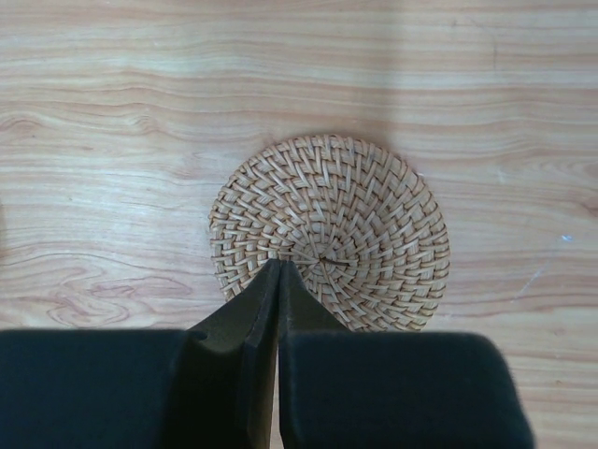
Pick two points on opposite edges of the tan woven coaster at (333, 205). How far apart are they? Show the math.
Actual size ≈ 9.4 cm
Edges: (216, 200), (447, 257)
Size in pixels = sqrt((447 - 216)^2 + (257 - 200)^2) = 238 px
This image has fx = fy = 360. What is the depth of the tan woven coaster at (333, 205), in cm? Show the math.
Distance from the camera = focal length * actual size / size in pixels = 360 * 9.4 / 238 = 14.2 cm
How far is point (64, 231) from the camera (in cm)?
16.8
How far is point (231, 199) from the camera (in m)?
0.148
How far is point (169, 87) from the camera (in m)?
0.144
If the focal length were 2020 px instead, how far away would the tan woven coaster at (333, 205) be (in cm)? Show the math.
Distance from the camera = focal length * actual size / size in pixels = 2020 * 9.4 / 238 = 79.8 cm
